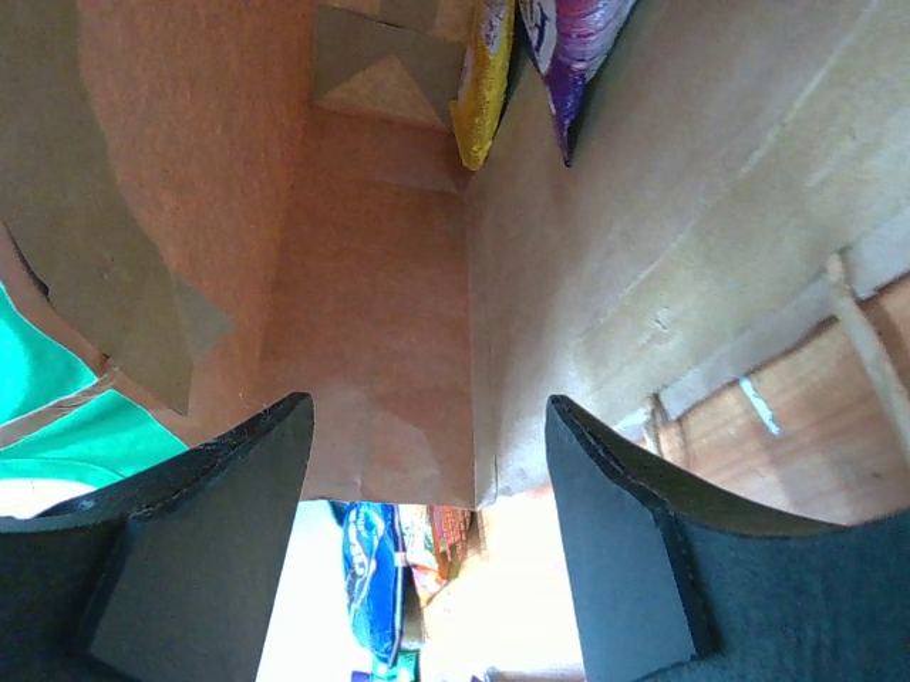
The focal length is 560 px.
For an observer way out past the purple packet at [573, 34] and the small yellow packet at [475, 110], facing the camera, which would be the foreground object, the purple packet at [573, 34] or the small yellow packet at [475, 110]? The small yellow packet
If the camera fired its flash, would the purple packet at [573, 34] catch less of that light than the small yellow packet at [475, 110]? No
